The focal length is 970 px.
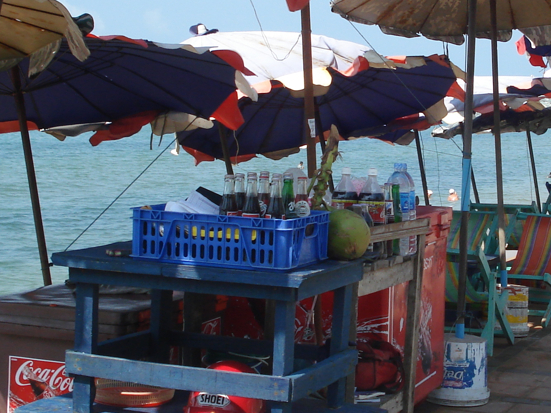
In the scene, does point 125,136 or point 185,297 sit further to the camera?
point 125,136

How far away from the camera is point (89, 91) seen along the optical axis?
20.1 ft

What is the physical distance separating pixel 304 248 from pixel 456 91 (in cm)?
537

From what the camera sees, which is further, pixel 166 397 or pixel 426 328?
pixel 426 328

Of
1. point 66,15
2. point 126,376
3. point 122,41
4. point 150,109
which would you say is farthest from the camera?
point 150,109

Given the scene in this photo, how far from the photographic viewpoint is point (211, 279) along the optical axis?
3198 mm

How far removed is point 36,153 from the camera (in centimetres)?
7998

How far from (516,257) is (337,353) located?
4.58 m

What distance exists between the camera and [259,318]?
4363 millimetres

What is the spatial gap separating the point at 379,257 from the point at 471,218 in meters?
3.52

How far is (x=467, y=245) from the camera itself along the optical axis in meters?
6.56

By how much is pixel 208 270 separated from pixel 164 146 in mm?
6226

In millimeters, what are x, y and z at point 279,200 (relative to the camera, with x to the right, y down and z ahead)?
(18, -22, 3414)

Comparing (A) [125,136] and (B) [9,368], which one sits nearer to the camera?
(B) [9,368]

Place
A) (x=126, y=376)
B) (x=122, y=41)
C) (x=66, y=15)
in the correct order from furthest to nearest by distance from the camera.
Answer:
(x=122, y=41)
(x=66, y=15)
(x=126, y=376)

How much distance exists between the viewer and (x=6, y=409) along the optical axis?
4103 millimetres

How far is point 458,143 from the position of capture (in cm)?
3134

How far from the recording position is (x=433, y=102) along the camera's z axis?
819 centimetres

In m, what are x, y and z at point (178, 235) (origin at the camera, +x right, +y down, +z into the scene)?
(-0.32, 0.09, 3.30)

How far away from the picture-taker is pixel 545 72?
12116 mm

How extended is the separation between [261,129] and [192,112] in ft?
8.17

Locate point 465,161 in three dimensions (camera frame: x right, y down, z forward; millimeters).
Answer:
(1242, -290, 6259)

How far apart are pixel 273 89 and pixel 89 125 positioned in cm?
130
